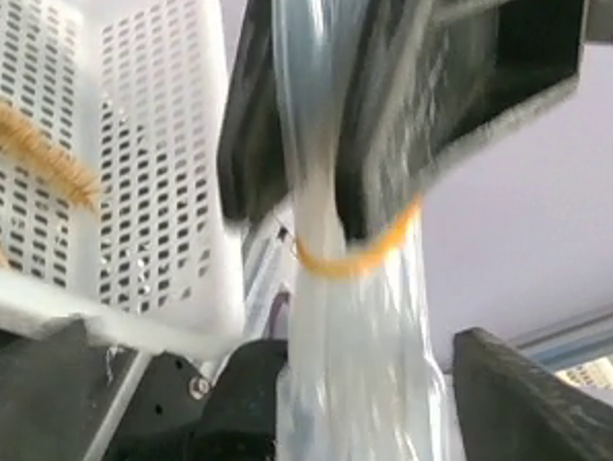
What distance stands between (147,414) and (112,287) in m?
0.082

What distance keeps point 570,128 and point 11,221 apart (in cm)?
41.4

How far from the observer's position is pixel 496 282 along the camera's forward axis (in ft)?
2.391

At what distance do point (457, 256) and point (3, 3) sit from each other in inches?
16.62

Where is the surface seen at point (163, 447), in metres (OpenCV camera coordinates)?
(-0.078, 0.119, 0.435)

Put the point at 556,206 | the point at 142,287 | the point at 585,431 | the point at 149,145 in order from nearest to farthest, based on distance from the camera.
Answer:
the point at 585,431, the point at 142,287, the point at 149,145, the point at 556,206

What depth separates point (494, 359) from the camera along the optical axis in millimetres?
129

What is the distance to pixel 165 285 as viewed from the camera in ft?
1.553

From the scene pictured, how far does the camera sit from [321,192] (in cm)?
12.9

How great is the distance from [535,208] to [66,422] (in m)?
0.589

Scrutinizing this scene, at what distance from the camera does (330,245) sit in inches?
5.25

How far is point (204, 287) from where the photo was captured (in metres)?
0.454

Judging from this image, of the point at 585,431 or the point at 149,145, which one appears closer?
the point at 585,431

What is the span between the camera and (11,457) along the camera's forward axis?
0.105 m

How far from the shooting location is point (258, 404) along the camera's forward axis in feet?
1.274

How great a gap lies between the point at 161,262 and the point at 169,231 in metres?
0.021

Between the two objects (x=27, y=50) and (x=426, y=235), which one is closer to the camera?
(x=27, y=50)

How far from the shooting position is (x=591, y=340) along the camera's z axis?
71.6 cm

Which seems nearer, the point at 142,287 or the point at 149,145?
the point at 142,287

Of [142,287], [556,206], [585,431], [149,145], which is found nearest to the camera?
[585,431]

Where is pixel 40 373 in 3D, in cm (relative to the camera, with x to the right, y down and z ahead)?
(-4.0, 2.1, 11.8)

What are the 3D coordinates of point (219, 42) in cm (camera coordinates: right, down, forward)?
(-6.1, -13.1, 55.8)
